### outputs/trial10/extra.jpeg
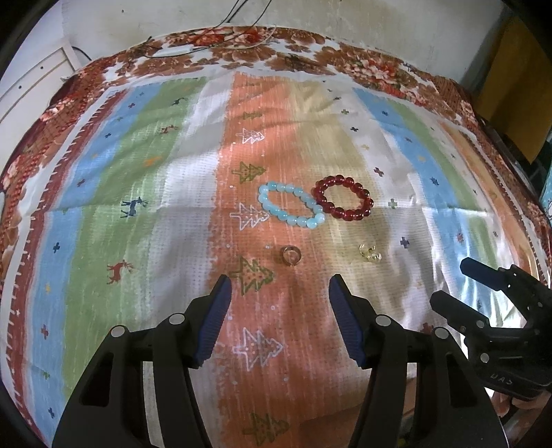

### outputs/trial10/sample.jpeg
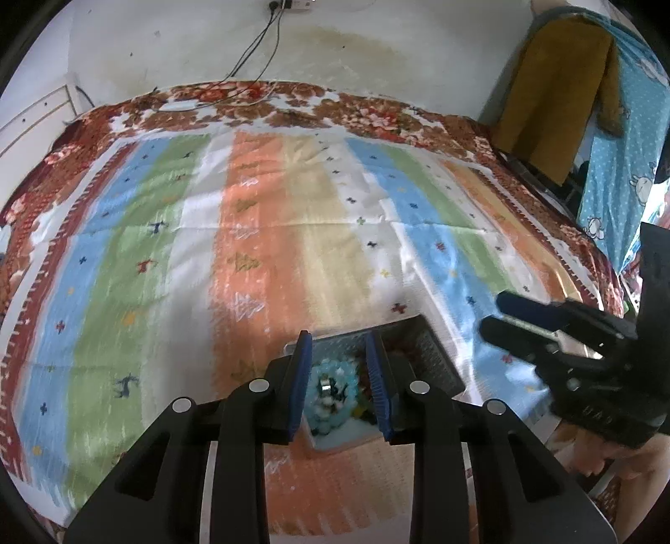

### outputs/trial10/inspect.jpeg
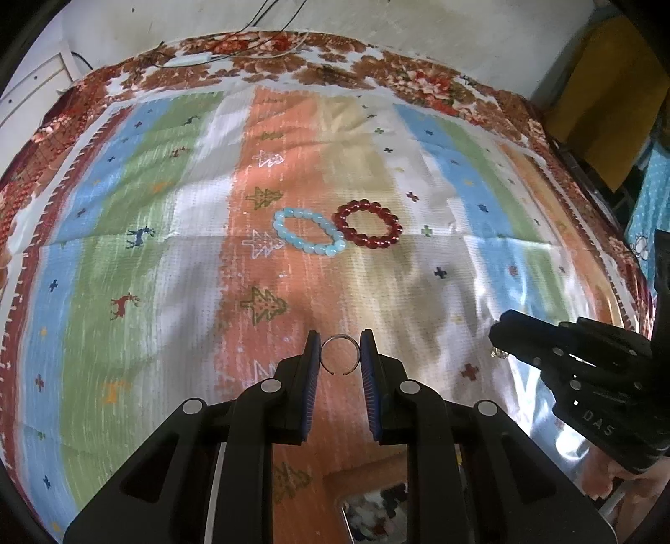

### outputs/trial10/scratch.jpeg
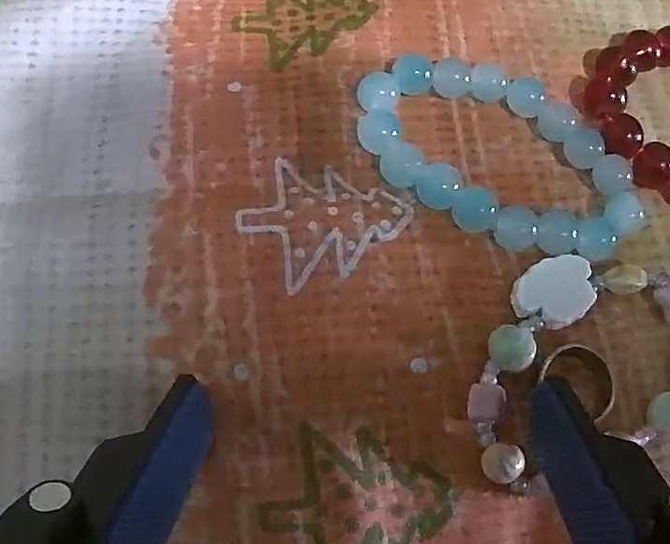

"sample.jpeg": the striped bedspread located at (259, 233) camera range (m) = 0.357
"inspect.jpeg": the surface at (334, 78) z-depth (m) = 0.502
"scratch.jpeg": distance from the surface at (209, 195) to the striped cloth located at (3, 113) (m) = 0.070
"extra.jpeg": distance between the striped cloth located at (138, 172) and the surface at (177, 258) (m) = 0.145
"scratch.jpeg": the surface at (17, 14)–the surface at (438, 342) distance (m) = 0.159
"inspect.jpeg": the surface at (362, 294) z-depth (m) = 0.241
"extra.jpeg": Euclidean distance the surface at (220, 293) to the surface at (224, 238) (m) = 0.111
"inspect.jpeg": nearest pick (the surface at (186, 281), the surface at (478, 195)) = surface at (186, 281)
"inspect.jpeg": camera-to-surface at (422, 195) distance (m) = 0.331
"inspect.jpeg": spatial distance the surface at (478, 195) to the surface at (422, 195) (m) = 0.130
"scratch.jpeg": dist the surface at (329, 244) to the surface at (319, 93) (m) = 0.044
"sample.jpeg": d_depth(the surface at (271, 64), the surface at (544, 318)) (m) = 0.580
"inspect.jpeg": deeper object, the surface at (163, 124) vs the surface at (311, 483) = surface at (163, 124)
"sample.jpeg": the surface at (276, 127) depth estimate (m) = 0.640
